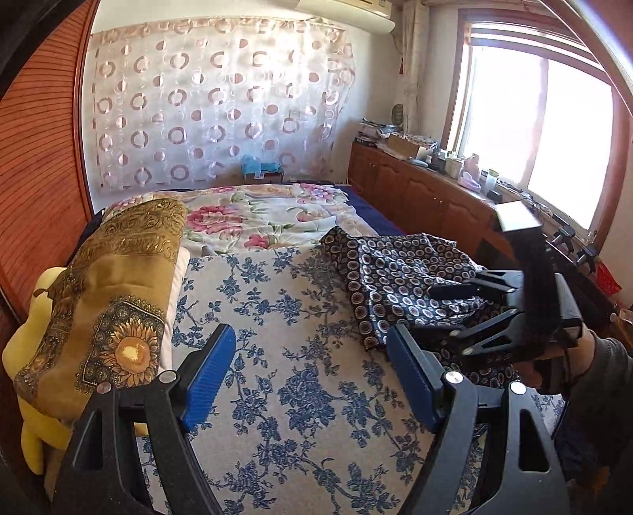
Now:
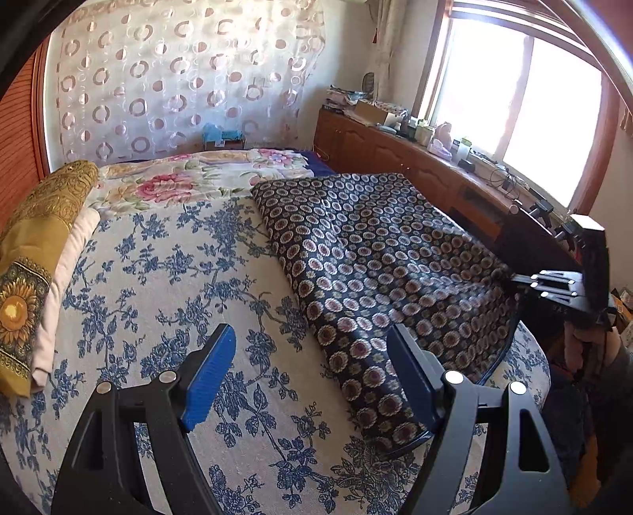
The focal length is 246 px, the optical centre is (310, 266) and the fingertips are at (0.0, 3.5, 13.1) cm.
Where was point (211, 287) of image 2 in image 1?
[325, 328]
